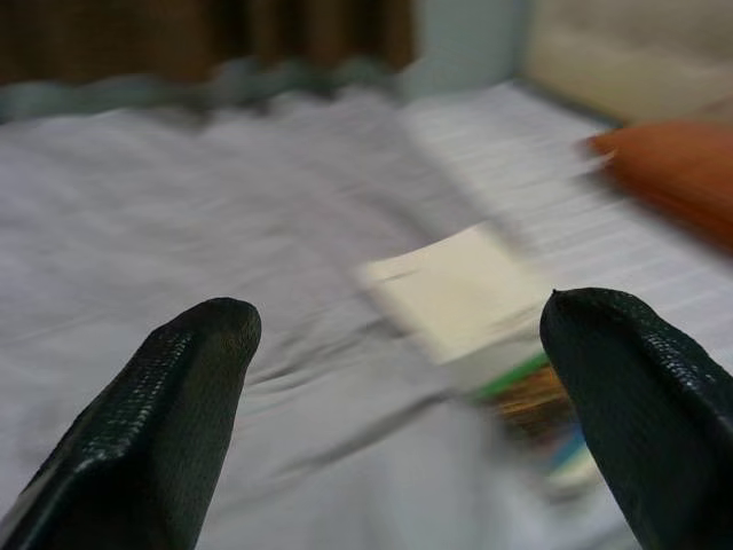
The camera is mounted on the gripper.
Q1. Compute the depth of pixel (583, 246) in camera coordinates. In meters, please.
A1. approximately 0.670 m

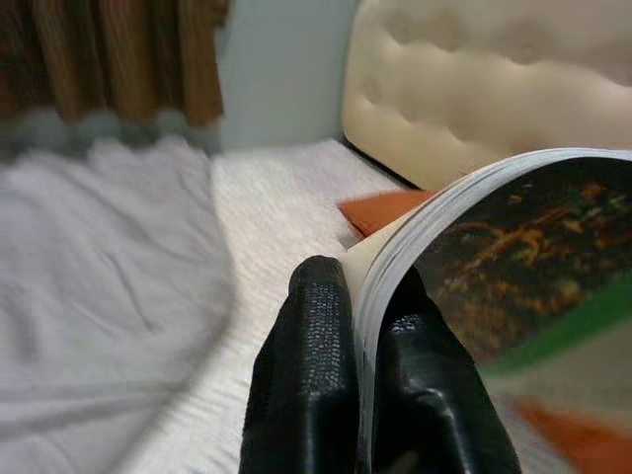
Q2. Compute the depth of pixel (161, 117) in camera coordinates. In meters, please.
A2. approximately 0.965 m

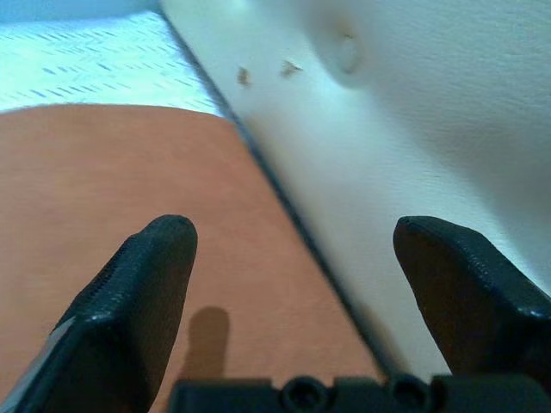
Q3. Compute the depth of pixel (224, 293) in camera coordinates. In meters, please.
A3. approximately 0.178 m

